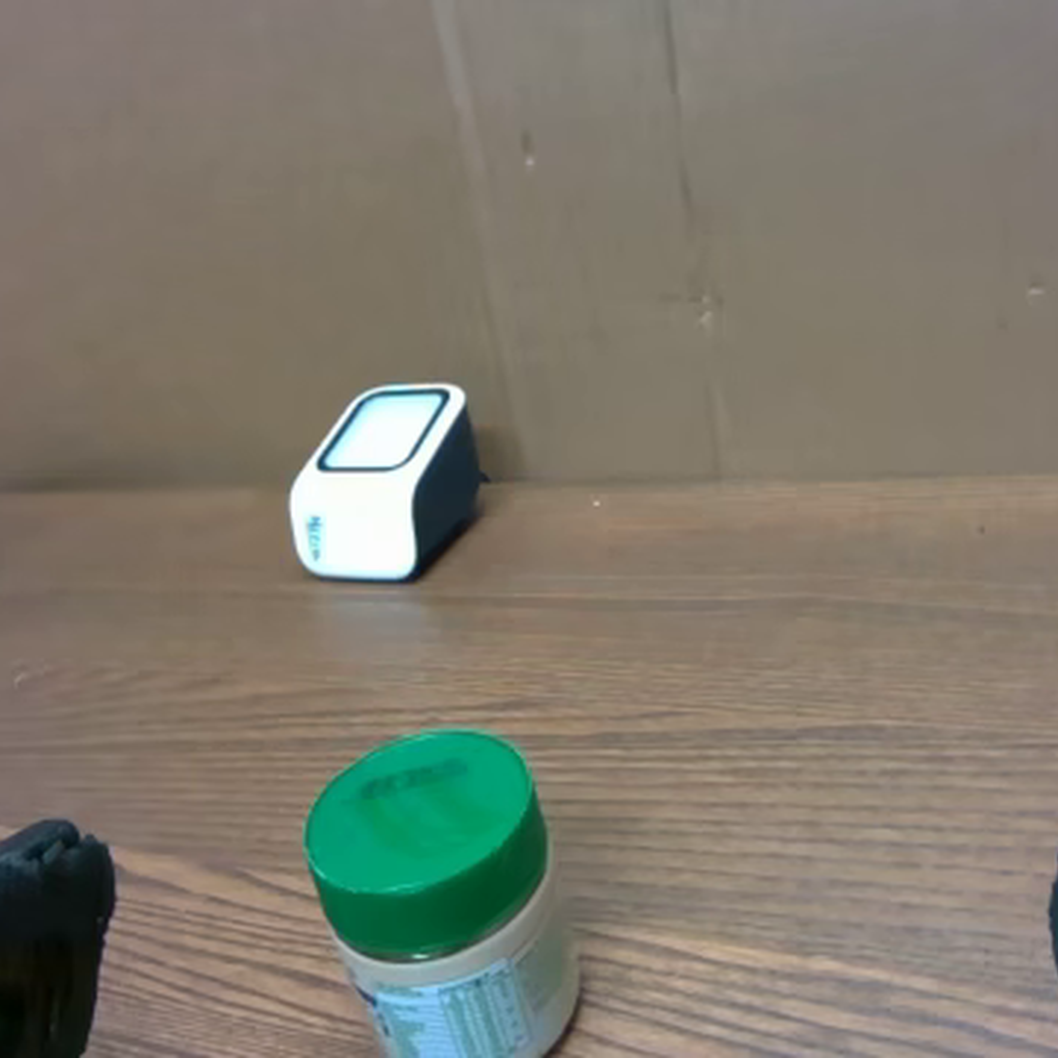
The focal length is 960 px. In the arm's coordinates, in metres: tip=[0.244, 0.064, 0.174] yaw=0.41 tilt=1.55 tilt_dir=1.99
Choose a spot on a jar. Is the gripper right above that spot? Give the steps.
Jar: at (427, 839)
Where the gripper would land: below the image
Gap right in the image: about -0.064 m
Gap up in the image: about 0.122 m
Image right, in the arm's axes = (cos(yaw), sin(yaw)) = (cos(0.41), sin(0.41)) = (0.917, 0.399)
Image up, in the arm's axes = (-sin(yaw), cos(yaw)) = (-0.399, 0.917)
Move = gap right * image right + gap up * image up = -0.064 * (0.917, 0.399) + 0.122 * (-0.399, 0.917) = (-0.107, 0.086) m
New position = tip + move = (0.244, 0.064) + (-0.107, 0.086) = (0.137, 0.150) m
Distance to move = sqrt((-0.107)^2 + 0.086^2) = 0.137 m
Lined up (within 0.02 m)? 0.137 >= 0.02, so no
